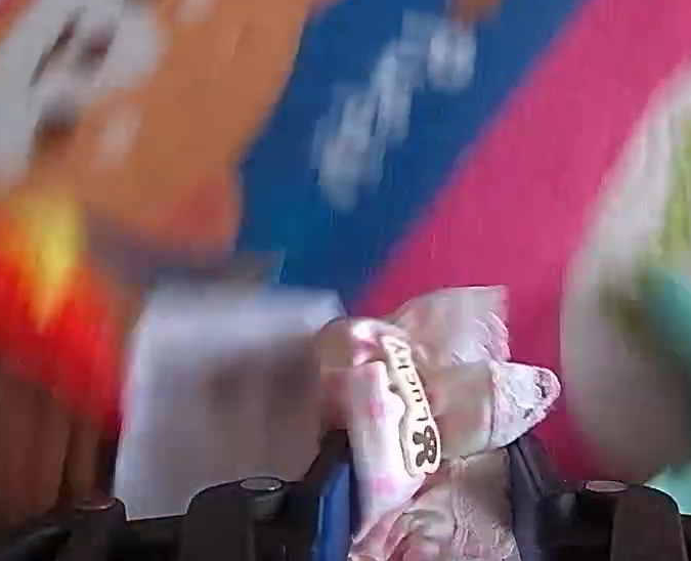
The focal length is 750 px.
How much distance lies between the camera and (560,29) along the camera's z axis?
0.220m

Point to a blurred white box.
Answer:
(214, 378)

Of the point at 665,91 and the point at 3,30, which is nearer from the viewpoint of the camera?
the point at 665,91

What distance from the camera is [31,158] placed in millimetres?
217

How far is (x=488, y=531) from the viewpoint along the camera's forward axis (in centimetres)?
12.5

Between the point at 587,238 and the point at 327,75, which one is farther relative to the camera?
the point at 327,75

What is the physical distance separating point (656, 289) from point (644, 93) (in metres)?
0.063

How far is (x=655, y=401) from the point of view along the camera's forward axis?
0.170 m

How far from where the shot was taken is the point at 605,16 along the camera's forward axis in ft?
0.725

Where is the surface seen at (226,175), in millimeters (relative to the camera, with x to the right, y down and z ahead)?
(-33, -29, 208)

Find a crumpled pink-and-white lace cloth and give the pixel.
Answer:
[434,399]

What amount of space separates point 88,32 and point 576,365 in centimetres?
18.7

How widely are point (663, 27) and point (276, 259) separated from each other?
141 mm

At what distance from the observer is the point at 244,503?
0.092m

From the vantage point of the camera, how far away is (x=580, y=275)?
186 millimetres

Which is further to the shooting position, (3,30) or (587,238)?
(3,30)

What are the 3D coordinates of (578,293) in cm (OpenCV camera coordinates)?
(5.8, 0.3, 18.4)

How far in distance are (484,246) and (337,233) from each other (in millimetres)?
38

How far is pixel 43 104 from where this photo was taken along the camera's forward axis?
22.6 centimetres
